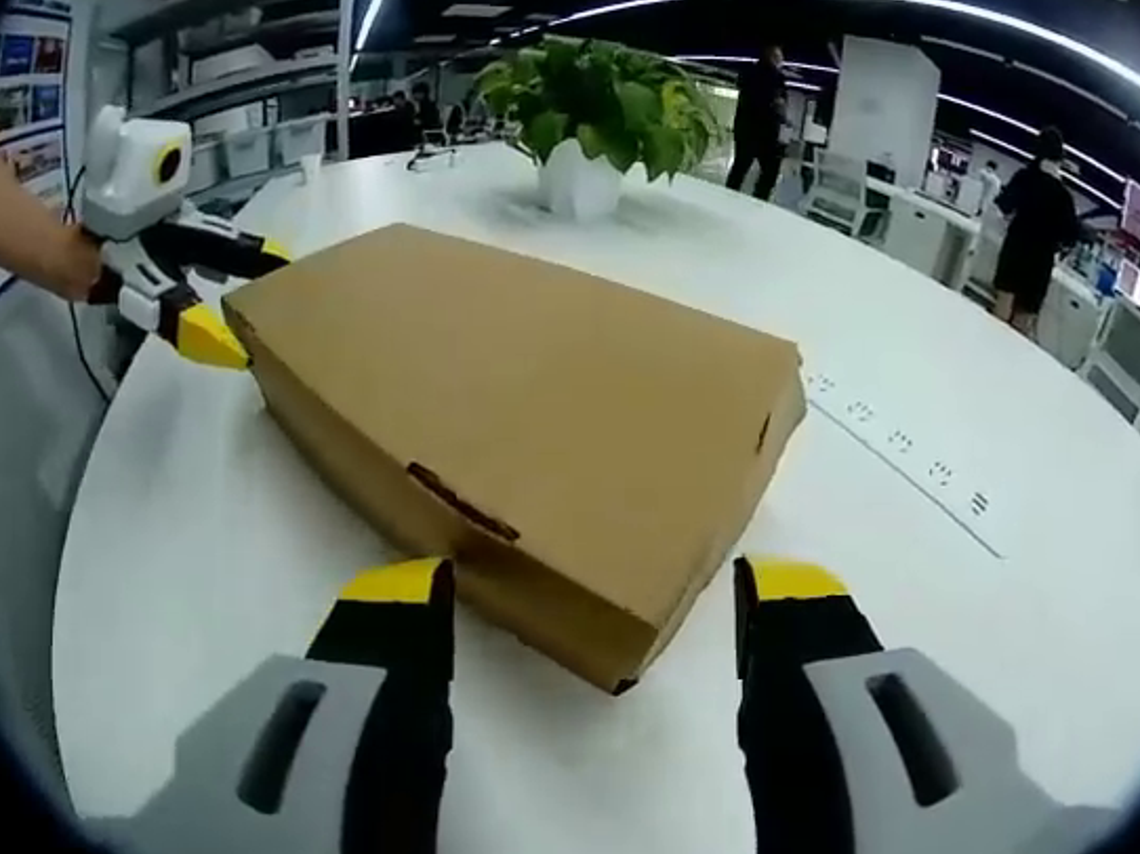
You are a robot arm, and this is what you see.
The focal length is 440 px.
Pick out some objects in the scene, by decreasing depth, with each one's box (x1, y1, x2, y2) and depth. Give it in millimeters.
1. white chair: [799, 149, 888, 240]; 2651 mm
2. green potted plant: [475, 36, 719, 219]; 539 mm
3. brown cardboard box: [225, 225, 806, 690]; 126 mm

